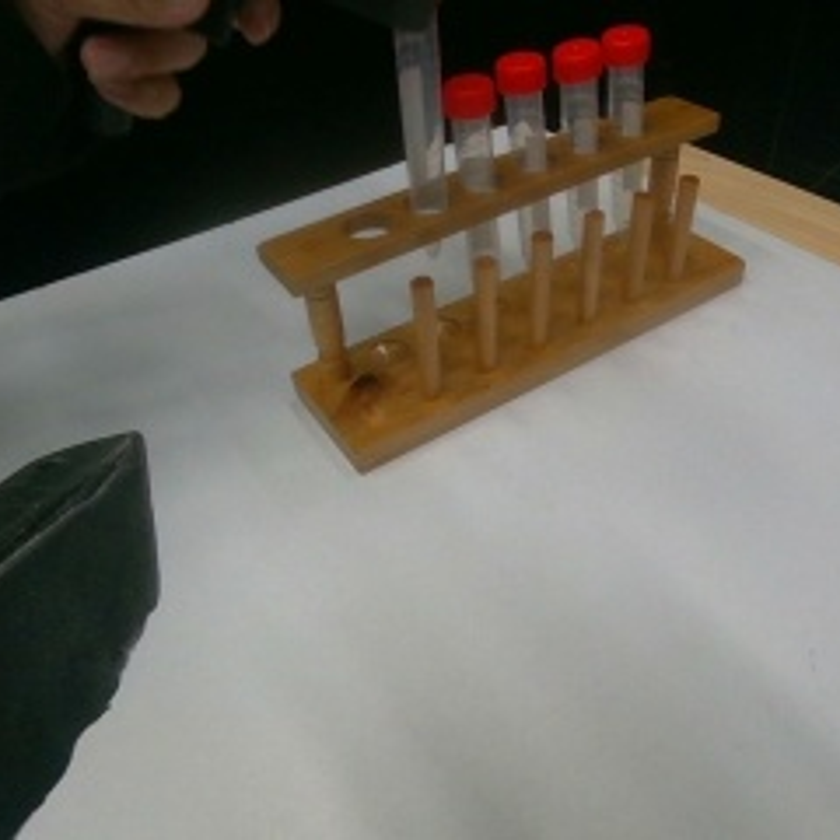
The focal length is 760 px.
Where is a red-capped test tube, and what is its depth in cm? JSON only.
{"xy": [470, 85], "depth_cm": 30.5}
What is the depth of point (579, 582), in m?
0.284
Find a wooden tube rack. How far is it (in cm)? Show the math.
Pixel: (393, 390)
Edge pixels: (320, 353), (691, 215)
Size in pixels = sqrt((691 - 320)**2 + (353 - 215)**2) = 396 px
Physical size ~ 19.2 cm
Distance from the camera = focal length * physical size / size in pixels = 760 * 19.2 / 396 = 36.8 cm
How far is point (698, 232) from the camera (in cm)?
46.1
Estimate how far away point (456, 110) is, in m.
0.306
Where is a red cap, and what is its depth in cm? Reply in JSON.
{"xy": [579, 54], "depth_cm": 32.6}
